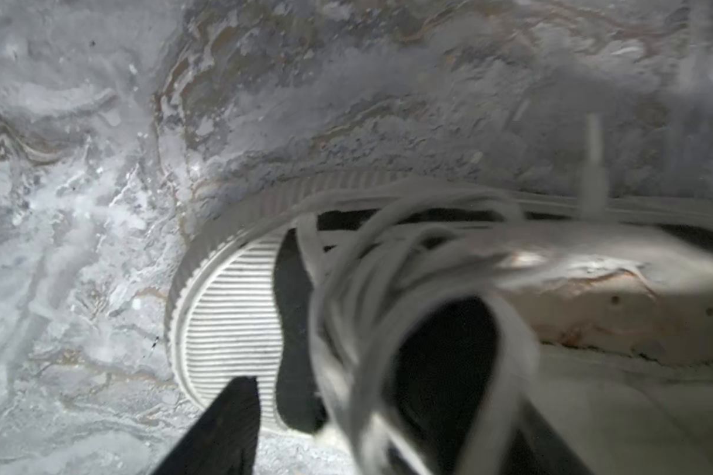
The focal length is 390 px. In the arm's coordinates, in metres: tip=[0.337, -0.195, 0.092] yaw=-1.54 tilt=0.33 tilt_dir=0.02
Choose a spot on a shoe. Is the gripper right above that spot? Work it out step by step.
Shoe: at (710, 377)
Where the gripper would land: (371, 274)
Gap right in the picture ≈ 0.126 m
Gap up in the picture ≈ -0.026 m
Picture right, in the arm's axes = (cos(yaw), sin(yaw)) = (cos(-1.54), sin(-1.54)) = (0.031, -1.000)
Picture up, in the arm's axes = (-sin(yaw), cos(yaw)) = (1.000, 0.031)
Move = gap right · picture right + gap up · picture up = 0.126 · (0.031, -1.000) + (-0.026) · (1.000, 0.031) = (-0.022, -0.127) m
Goal = tip + move = (0.337, -0.195) + (-0.022, -0.127) = (0.315, -0.322) m
Distance to move = √((-0.022)² + (-0.127)²) = 0.129 m
Lined up (within 0.02 m)? 0.129 ≥ 0.02, so no
